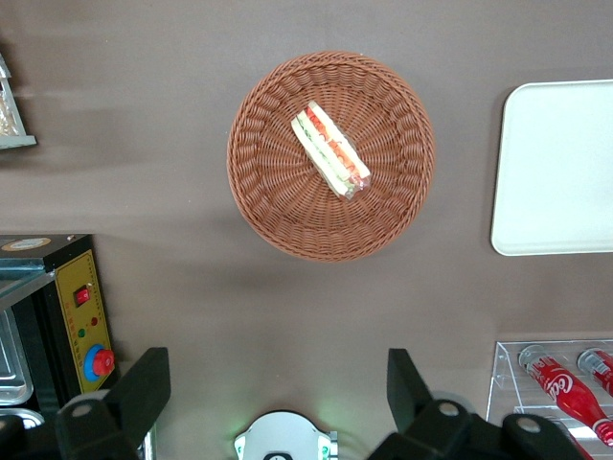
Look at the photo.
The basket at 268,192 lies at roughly 58 centimeters from the camera.
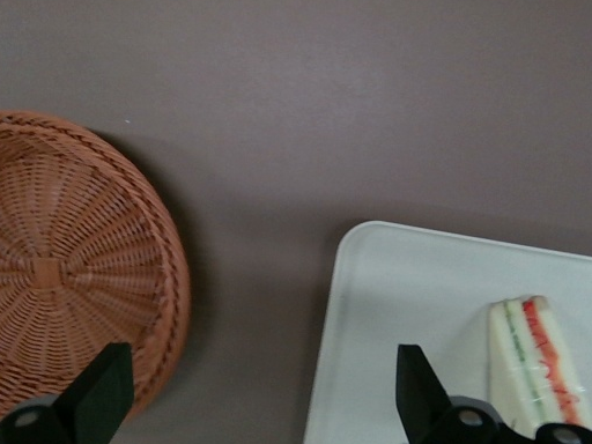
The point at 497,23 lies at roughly 36 centimeters from the camera.
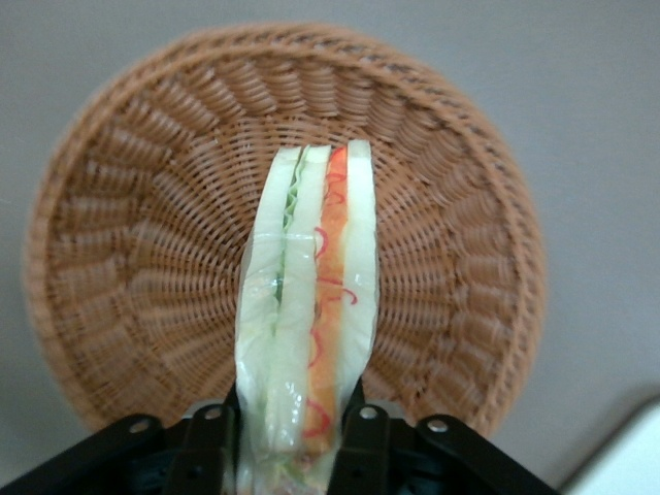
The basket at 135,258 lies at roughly 26 centimeters from the camera.
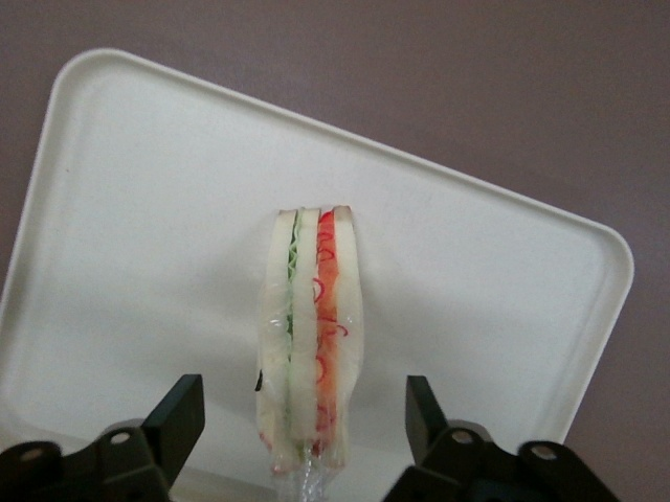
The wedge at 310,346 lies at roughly 20 centimeters from the camera.
